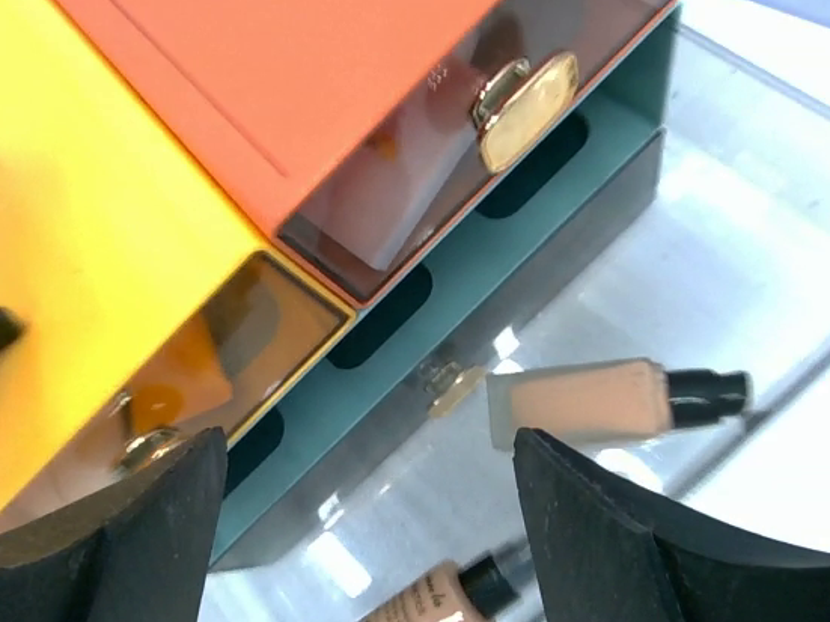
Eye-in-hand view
**Question:** Before I do anything, I need to know how wide the gold handle is. A rough figure will do. Answer in a sentence.
**Answer:** The span of the gold handle from edge to edge is 38 mm.

**Question:** depth from camera for the gold handle
A rough figure will do. Answer in a sentence.
**Answer:** Relative to the camera, the gold handle sits at a depth of 171 mm.

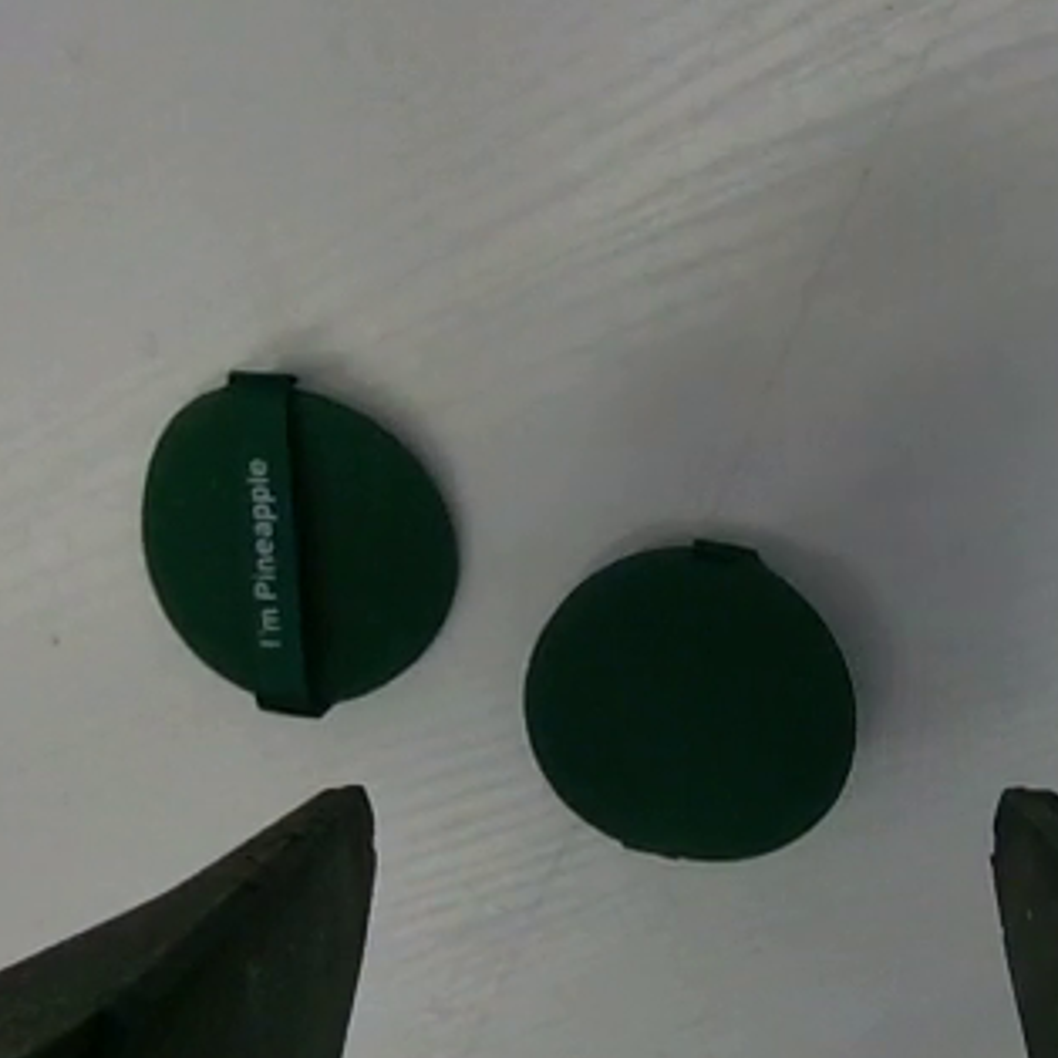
**Question:** Before I do anything, I need to know how wide the labelled disc at (304,544) is. A rough figure will do. Answer in a sentence.
**Answer:** The span of the labelled disc at (304,544) from edge to edge is 52 mm.

**Question:** depth from camera for the labelled disc at (304,544)
A rough figure will do. Answer in a sentence.
**Answer:** Relative to the camera, the labelled disc at (304,544) sits at a depth of 203 mm.

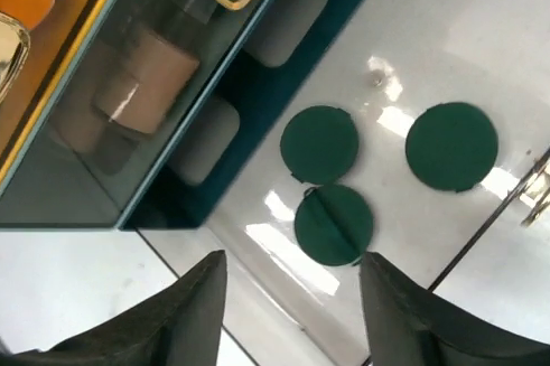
**Question:** Before I do anything, I need to know how wide the mid-frame green discs is. A rough figure will do. Answer in a sentence.
**Answer:** The span of the mid-frame green discs from edge to edge is 54 mm.

**Question:** depth from camera for the mid-frame green discs
A rough figure will do. Answer in a sentence.
**Answer:** Relative to the camera, the mid-frame green discs sits at a depth of 291 mm.

